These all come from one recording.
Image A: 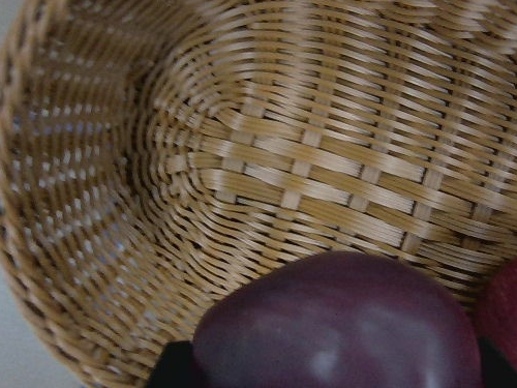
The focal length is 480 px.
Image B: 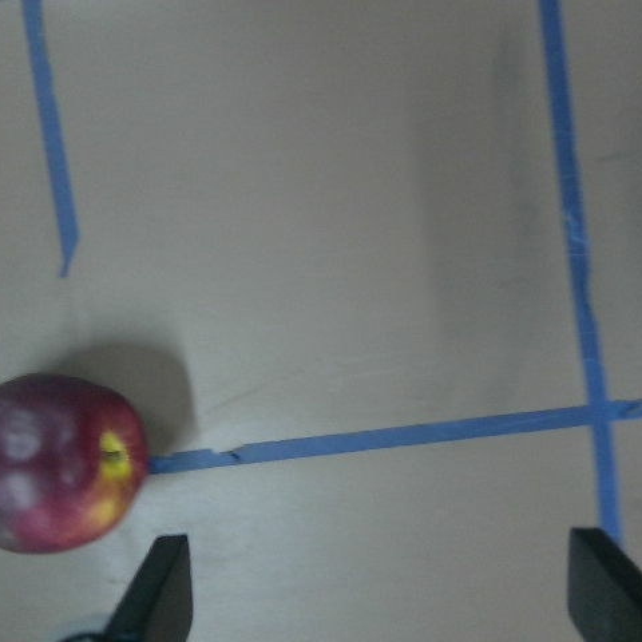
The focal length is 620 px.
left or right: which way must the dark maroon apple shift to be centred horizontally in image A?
left
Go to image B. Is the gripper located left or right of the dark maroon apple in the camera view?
right
